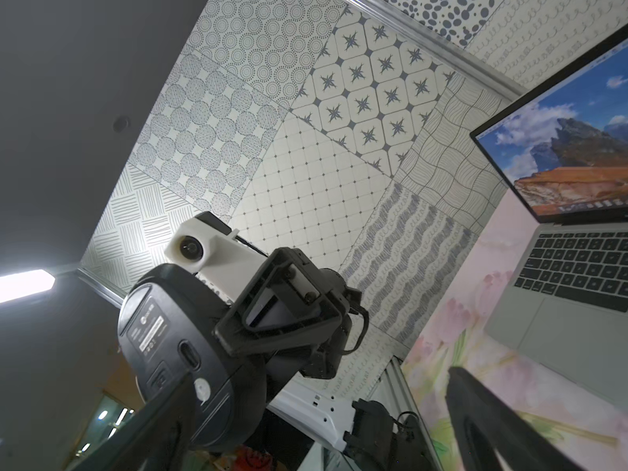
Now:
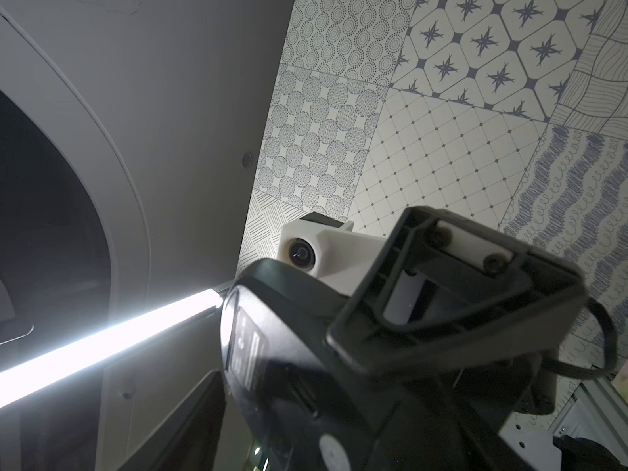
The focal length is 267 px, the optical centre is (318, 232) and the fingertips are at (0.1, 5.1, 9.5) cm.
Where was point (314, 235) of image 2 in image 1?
[206, 239]
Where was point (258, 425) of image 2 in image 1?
[146, 371]
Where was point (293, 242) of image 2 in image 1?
[186, 238]
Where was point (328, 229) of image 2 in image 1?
[219, 235]
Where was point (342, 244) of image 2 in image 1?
[227, 249]
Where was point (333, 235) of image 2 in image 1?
[221, 242]
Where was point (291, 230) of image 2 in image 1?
[186, 228]
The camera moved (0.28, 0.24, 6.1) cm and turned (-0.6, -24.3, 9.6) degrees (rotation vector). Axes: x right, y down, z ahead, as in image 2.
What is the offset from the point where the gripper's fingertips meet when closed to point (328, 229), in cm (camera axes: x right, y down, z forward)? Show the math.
In image 1: (219, 235)
Lens distortion: small
With the camera's turn undone = (219, 235) rotated by (0.6, 24.3, -9.6) degrees = (337, 238)
Shift in x = 337 - 328 = 9 px, too small to triangulate
Estimated depth: about 16.3 cm
Right of the camera = (x - centre x) * depth / focal length = (328 - 318) * 16.3 / 267 = 0.6 cm
Down from the camera = (y - centre y) * depth / focal length = (229 - 232) * 16.3 / 267 = -0.2 cm
From the fingertips = (right, down, depth) - fingertips = (0.6, -0.2, 16.3) - (0.1, 5.1, 9.5) = (0.5, -5.3, 6.8) cm
Would the fingertips close on that exact spot? no
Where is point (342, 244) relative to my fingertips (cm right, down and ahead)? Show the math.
In image 1: (227, 249)
Lens distortion: small
With the camera's turn undone = (227, 249) rotated by (0.6, 24.3, -9.6) degrees = (347, 250)
Shift in y = 250 - 244 = 6 px, too small to triangulate
Estimated depth: about 16.5 cm
Right of the camera = (x - centre x) * depth / focal length = (342 - 318) * 16.5 / 267 = 1.5 cm
Down from the camera = (y - centre y) * depth / focal length = (244 - 232) * 16.5 / 267 = 0.7 cm
From the fingertips = (right, down, depth) - fingertips = (1.5, 0.7, 16.5) - (0.1, 5.1, 9.5) = (1.4, -4.4, 7.0) cm
Would the fingertips close on that exact spot? no
